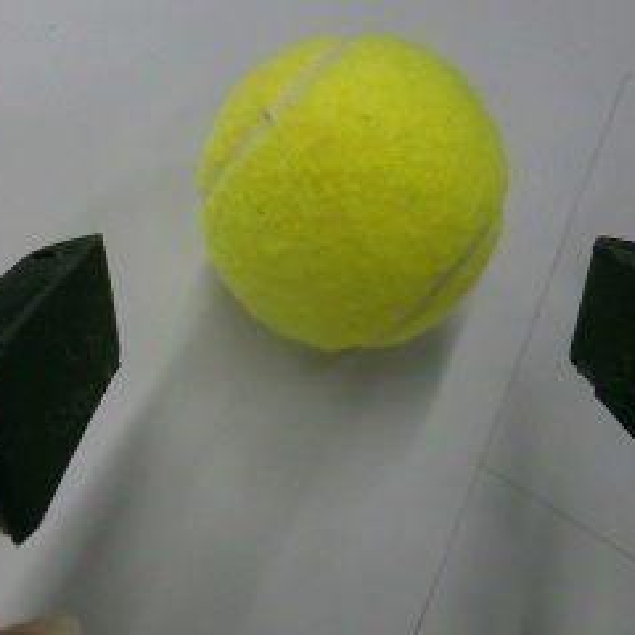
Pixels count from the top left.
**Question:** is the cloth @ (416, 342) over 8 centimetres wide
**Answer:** not visible

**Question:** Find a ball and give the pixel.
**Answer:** (353, 194)

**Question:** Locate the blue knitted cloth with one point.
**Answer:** not in this picture

